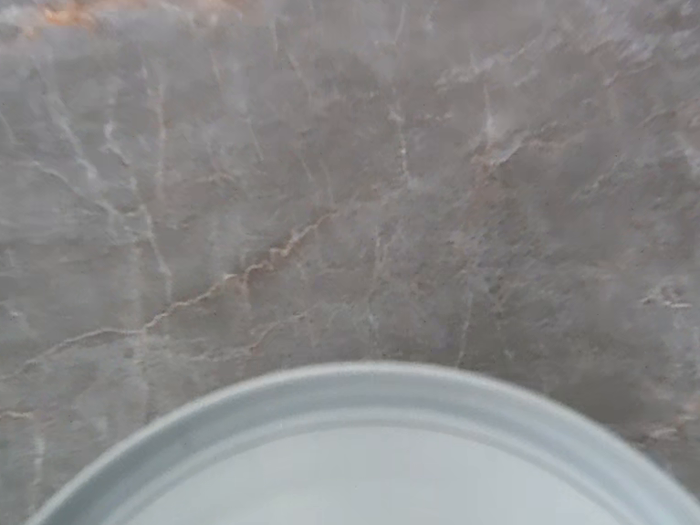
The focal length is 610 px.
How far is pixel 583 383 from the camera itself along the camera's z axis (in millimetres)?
124

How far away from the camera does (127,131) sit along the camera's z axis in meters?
0.142

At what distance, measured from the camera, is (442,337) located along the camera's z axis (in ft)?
0.421

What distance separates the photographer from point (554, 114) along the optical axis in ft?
0.443

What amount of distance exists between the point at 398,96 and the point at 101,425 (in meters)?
0.093

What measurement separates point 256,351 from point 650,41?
0.354 ft

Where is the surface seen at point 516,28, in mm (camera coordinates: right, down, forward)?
(38, -49, 139)

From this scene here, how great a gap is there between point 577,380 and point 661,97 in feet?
0.201

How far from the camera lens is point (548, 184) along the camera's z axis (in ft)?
0.434

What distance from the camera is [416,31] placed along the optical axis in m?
0.141

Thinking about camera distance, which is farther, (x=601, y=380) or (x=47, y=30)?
(x=47, y=30)

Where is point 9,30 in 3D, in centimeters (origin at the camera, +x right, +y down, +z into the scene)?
(-8.0, -5.1, 14.9)

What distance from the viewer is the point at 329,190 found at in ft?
0.447

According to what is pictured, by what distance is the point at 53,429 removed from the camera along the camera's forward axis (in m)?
0.131

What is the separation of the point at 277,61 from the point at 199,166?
0.029m

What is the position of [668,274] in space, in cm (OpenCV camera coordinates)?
(6.7, 0.3, 12.7)

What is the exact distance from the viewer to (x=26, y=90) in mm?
146

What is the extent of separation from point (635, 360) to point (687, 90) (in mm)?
57

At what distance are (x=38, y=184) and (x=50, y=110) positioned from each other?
0.017 m
